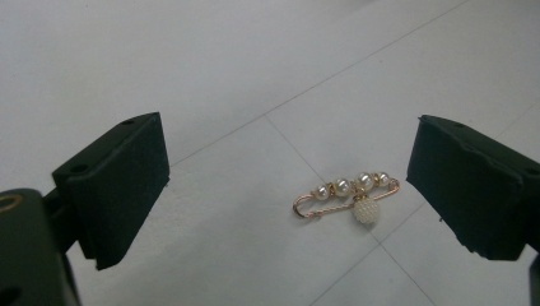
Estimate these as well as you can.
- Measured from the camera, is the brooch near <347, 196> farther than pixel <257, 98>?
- No
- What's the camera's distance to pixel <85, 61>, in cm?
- 18.7 cm
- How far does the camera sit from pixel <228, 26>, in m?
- 0.209 m
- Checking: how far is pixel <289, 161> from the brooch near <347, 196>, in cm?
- 3.5 cm
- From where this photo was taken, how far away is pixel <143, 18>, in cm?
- 21.3 cm
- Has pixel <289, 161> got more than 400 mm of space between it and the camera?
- No
